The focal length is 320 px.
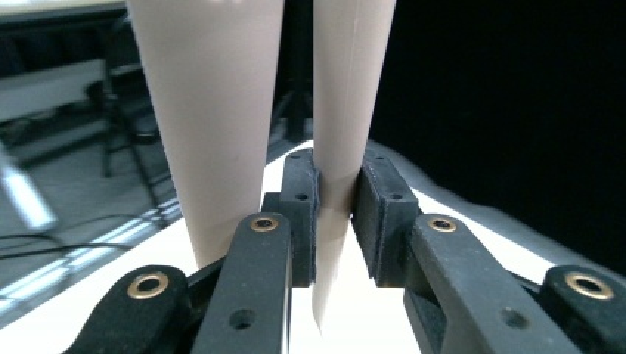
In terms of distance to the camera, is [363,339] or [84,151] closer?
[363,339]

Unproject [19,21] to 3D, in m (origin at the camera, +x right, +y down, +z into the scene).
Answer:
(-0.640, -0.341, 0.698)

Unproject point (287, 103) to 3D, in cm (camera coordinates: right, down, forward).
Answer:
(-12.4, -35.6, 155.9)

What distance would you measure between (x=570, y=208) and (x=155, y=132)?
4.506ft

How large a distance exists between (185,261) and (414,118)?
113.2 cm

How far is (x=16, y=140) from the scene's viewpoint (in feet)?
4.994

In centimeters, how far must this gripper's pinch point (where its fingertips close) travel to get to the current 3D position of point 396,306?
34.4

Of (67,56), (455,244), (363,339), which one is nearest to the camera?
(455,244)

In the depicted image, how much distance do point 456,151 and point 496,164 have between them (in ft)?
0.494

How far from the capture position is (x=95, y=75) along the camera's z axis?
140.5 cm

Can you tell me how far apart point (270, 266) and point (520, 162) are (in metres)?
1.272

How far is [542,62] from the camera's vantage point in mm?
934

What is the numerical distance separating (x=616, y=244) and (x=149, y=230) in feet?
5.261

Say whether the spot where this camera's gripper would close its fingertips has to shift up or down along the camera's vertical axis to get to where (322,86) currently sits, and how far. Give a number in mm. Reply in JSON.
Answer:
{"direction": "up", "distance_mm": 25}

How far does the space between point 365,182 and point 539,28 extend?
3.631 feet

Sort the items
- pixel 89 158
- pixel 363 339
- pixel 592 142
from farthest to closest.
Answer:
1. pixel 89 158
2. pixel 592 142
3. pixel 363 339

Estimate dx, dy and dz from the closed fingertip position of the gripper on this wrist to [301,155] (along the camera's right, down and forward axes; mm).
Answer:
(-14, -10, 1)

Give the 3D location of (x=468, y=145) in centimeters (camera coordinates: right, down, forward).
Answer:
(59.1, -12.1, 121.1)

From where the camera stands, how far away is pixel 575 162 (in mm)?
989

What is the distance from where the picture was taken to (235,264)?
62 millimetres

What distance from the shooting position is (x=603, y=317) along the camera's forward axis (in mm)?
52

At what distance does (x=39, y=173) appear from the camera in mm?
1388

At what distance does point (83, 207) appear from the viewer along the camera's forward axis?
1274mm

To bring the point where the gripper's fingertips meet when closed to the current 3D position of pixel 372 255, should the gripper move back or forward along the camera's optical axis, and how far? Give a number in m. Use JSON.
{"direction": "back", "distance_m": 0.023}

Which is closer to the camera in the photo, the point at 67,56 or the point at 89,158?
the point at 67,56

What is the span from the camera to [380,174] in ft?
0.311

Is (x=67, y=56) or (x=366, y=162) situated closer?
(x=366, y=162)
